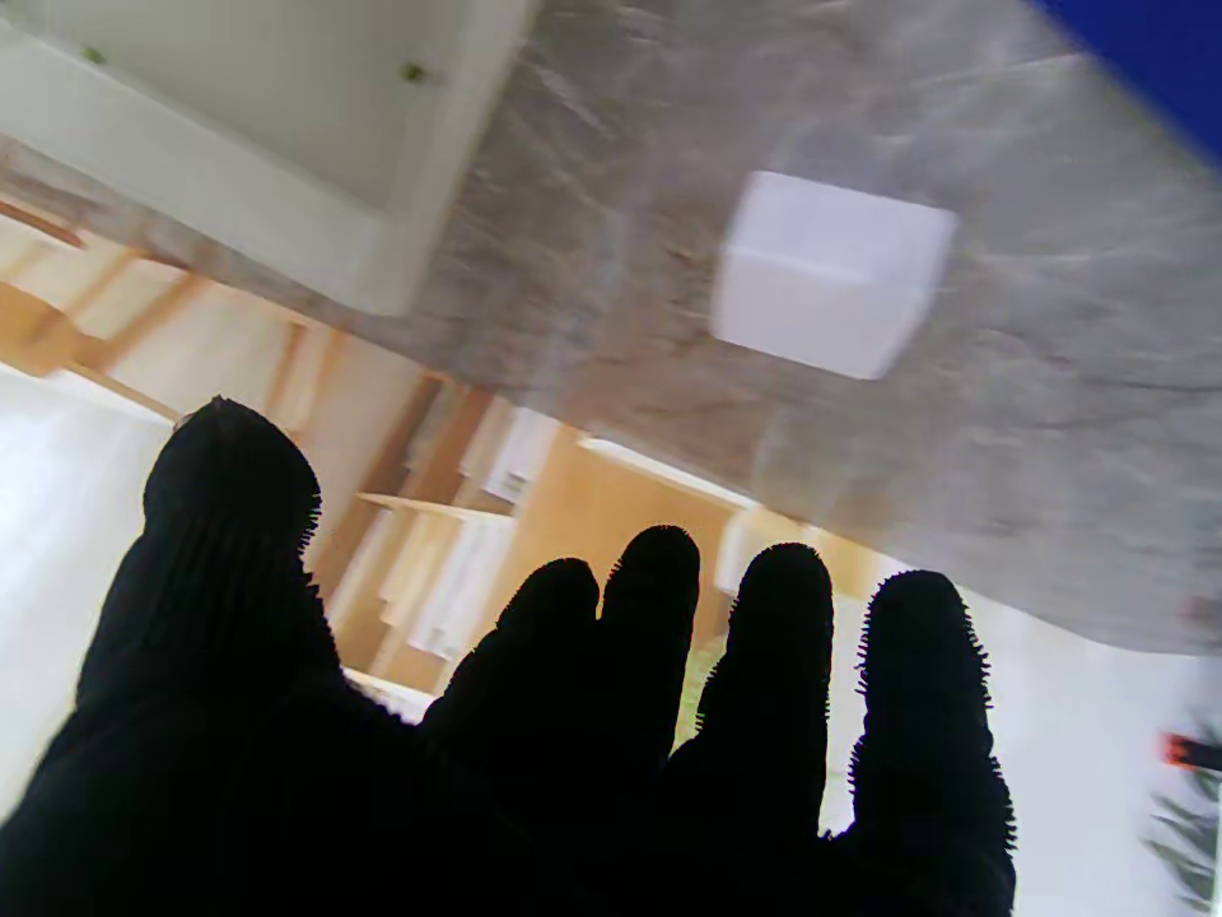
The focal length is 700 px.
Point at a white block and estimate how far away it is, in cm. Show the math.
Position in the image: (833, 250)
Opposite edges: (724, 246), (929, 302)
Size in the image = √((929 - 724)² + (302 - 246)²) = 213 px
True size ≈ 5.9 cm
Distance from the camera = focal length × true size / size in the image = 700 × 5.9 / 213 = 19.4 cm
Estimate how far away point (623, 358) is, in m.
0.38
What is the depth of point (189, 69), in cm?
27.7
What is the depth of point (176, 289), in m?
0.53
